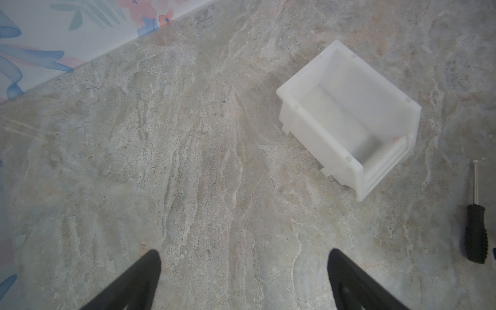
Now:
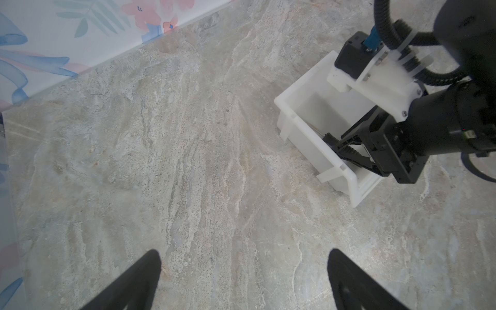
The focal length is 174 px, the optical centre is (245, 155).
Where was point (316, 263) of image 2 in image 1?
[315, 254]
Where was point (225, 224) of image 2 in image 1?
[222, 216]
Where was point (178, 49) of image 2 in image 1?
[174, 41]
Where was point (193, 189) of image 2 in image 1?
[190, 181]
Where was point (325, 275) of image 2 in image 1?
[325, 268]
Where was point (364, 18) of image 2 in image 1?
[362, 8]
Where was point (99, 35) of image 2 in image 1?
[94, 28]
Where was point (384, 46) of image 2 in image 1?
moved
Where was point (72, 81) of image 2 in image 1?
[67, 75]
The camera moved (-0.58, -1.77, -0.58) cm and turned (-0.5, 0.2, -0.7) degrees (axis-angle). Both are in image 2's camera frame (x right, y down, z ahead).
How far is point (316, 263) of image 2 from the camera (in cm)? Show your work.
Same point in image 1: (315, 254)
Lens distortion: small, but non-square pixels can throw off triangulation
Depth ≈ 25.6 cm
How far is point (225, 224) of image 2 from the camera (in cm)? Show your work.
Same point in image 1: (222, 216)
Lens distortion: small
Corrected for the turn = (222, 216) rotated by (0.5, -0.2, 0.7) degrees = (221, 214)
Disparity in y = 214 − 224 = -10 px
Pixels from centre = 214 − 155 = 59 px
Depth = (focal length × move down − pixels from centre × move ahead) / disparity = (174 × (-1.77) − 59 × (-0.58)) / (-10) = (-307.98 − (-34.22)) / (-10) = -273.76 / (-10) = 27.4 cm
